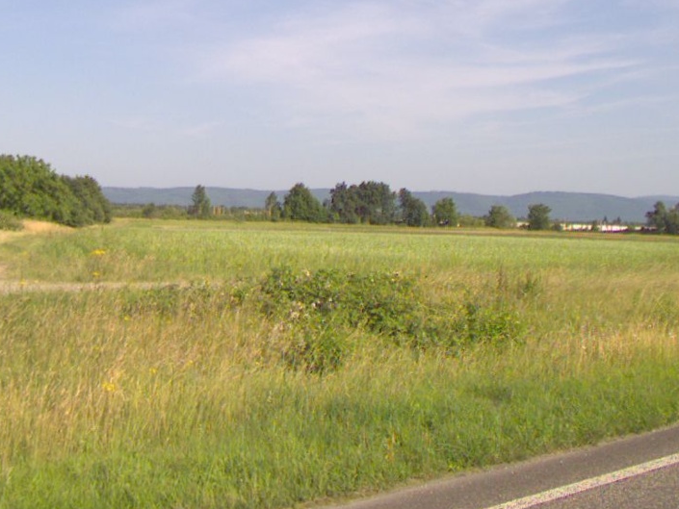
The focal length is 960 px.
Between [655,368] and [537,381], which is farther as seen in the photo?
[655,368]

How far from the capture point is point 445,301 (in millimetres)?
16593

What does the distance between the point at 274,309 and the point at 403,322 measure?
80.6 inches

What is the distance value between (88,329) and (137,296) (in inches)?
51.5

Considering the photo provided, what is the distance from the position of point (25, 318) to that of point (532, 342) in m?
7.32

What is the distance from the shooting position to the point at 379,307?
587 inches

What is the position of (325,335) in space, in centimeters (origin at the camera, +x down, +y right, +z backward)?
(95, -21, -1192)

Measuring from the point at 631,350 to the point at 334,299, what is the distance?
4.10m

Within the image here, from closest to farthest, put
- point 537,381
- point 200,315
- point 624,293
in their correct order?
point 537,381, point 200,315, point 624,293

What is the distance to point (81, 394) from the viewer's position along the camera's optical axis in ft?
30.1

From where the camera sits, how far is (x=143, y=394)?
9602 mm

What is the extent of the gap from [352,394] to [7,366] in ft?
11.6

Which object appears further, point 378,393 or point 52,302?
point 52,302

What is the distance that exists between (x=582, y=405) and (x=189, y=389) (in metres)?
3.46

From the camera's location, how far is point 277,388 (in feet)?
30.8

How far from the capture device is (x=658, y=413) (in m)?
8.97

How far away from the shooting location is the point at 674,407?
9.31 metres

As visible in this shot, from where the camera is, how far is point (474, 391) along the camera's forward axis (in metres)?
10.2

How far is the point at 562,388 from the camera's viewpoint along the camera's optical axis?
34.6 ft

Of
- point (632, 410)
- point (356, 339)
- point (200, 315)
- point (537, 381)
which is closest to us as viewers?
point (632, 410)

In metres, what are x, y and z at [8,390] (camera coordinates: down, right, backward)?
(1.18, -2.95, -8.20)

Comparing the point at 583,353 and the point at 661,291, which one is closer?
the point at 583,353

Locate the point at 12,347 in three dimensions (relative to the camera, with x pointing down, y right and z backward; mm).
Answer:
(1005, -3603, -10133)
